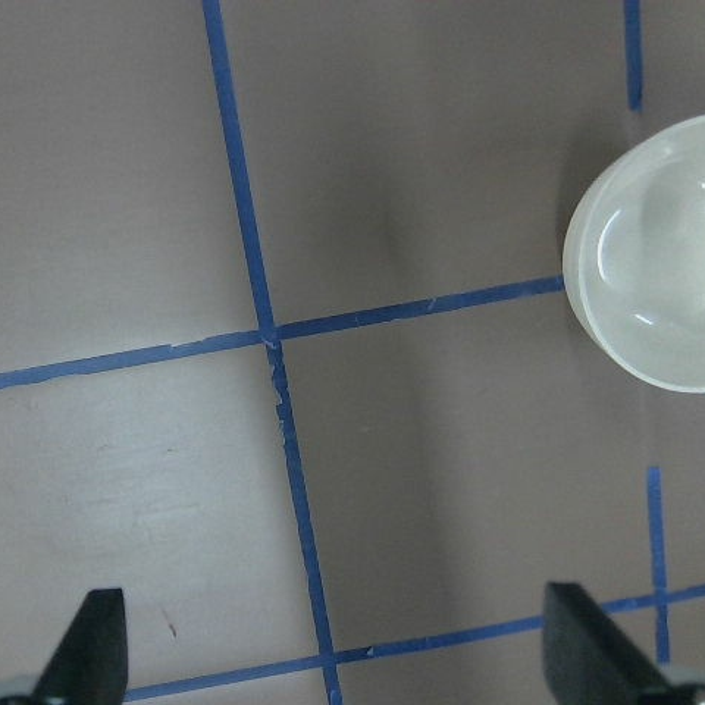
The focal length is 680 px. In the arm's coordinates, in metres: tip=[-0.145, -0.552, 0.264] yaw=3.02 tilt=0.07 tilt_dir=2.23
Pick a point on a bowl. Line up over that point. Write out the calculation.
Bowl: at (652, 246)
Spot straight below the gripper: (278, 375)
Gap right in the image ≈ 0.237 m
Gap up in the image ≈ 0.076 m
Image right, in the arm's axes = (cos(yaw), sin(yaw)) = (cos(3.02), sin(3.02)) = (-0.993, 0.121)
Image up, in the arm's axes = (-sin(yaw), cos(yaw)) = (-0.121, -0.993)
Move = gap right · image right + gap up · image up = 0.237 · (-0.993, 0.121) + 0.076 · (-0.121, -0.993) = (-0.245, -0.047) m
New position = tip + move = (-0.145, -0.552) + (-0.245, -0.047) = (-0.390, -0.599) m
Distance to move = √((-0.245)² + (-0.047)²) = 0.249 m
Lined up already (within 0.02 m)? 0.249 ≥ 0.02, so no
